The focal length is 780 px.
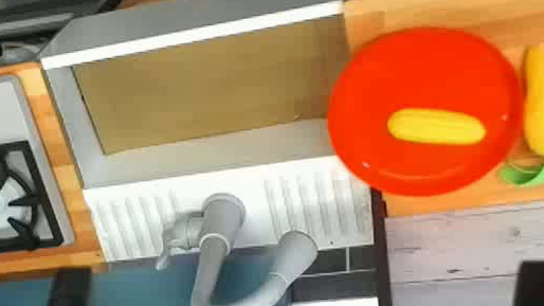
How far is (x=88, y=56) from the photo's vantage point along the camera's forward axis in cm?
87.9

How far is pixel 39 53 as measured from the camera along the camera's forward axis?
2.972 feet

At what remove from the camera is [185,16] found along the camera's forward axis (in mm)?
903

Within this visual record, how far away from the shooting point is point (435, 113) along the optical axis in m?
0.810

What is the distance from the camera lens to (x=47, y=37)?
99.9 centimetres

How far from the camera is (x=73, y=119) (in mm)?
951

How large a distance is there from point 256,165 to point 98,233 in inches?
9.48

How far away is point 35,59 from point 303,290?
415mm

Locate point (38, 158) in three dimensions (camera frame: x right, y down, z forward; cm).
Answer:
(-28.4, 0.6, 91.8)

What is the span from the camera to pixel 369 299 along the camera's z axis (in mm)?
896

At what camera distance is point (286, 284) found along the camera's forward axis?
76.7cm

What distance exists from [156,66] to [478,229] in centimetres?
41.7

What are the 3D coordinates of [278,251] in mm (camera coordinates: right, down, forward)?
(6, 101, 796)

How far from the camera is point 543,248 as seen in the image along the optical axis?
813mm

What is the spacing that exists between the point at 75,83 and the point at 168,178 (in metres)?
0.176

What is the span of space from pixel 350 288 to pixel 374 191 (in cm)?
12.3

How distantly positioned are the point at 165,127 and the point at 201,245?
0.192 m

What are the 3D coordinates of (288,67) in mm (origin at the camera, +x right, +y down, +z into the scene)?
(17, -100, 934)
